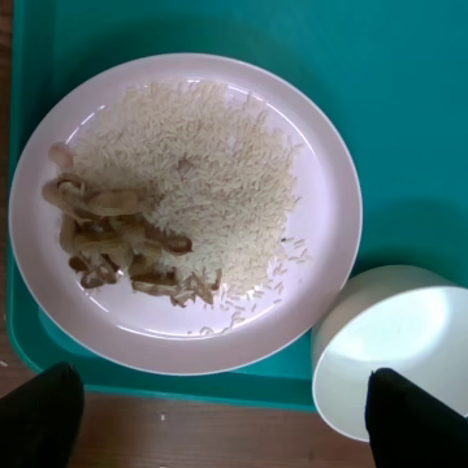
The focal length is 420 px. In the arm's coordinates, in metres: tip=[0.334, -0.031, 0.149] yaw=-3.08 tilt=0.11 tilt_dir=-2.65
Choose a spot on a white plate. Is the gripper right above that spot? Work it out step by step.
White plate: pixel (151, 336)
Where the gripper would land: (197, 196)
Gap right in the picture ≈ -0.031 m
Gap up in the picture ≈ -0.094 m
Picture right, in the arm's axes = (cos(yaw), sin(yaw)) = (cos(-3.08), sin(-3.08)) = (-0.998, -0.062)
Picture up, in the arm's axes = (-sin(yaw), cos(yaw)) = (0.062, -0.998)
Move = gap right × picture right + gap up × picture up = -0.031 × (-0.998, -0.062) + (-0.094) × (0.062, -0.998) = (0.025, 0.096) m
Goal = tip + move = (0.334, -0.031) + (0.025, 0.096) = (0.359, 0.065) m
Length of the move = √(0.025² + 0.096²) = 0.099 m
Lined up (within 0.02 m)? 0.099 ≥ 0.02, so no
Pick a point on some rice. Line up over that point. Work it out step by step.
Rice: pixel (182, 142)
Where the gripper would land: (197, 196)
Gap right in the picture ≈ -0.007 m
Gap up in the picture ≈ 0.028 m
Picture right, in the arm's axes = (cos(yaw), sin(yaw)) = (cos(-3.08), sin(-3.08)) = (-0.998, -0.062)
Picture up, in the arm's axes = (-sin(yaw), cos(yaw)) = (0.062, -0.998)
Move = gap right × picture right + gap up × picture up = -0.007 × (-0.998, -0.062) + 0.028 × (0.062, -0.998) = (0.009, -0.028) m
Goal = tip + move = (0.334, -0.031) + (0.009, -0.028) = (0.343, -0.059) m
Length of the move = √(0.009² + (-0.028)²) = 0.029 m
Already lined up (within 0.02 m)? 0.029 ≥ 0.02, so no
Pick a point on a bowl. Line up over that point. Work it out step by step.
Bowl: pixel (411, 324)
Where the gripper would land: (197, 196)
Gap right in the picture ≈ 0.143 m
Gap up in the picture ≈ -0.098 m
Picture right, in the arm's axes = (cos(yaw), sin(yaw)) = (cos(-3.08), sin(-3.08)) = (-0.998, -0.062)
Picture up, in the arm's axes = (-sin(yaw), cos(yaw)) = (0.062, -0.998)
Move = gap right × picture right + gap up × picture up = 0.143 × (-0.998, -0.062) + (-0.098) × (0.062, -0.998) = (-0.149, 0.089) m
Goal = tip + move = (0.334, -0.031) + (-0.149, 0.089) = (0.185, 0.058) m
Length of the move = √((-0.149)² + 0.089²) = 0.174 m
Already lined up (within 0.02 m)? 0.174 ≥ 0.02, so no
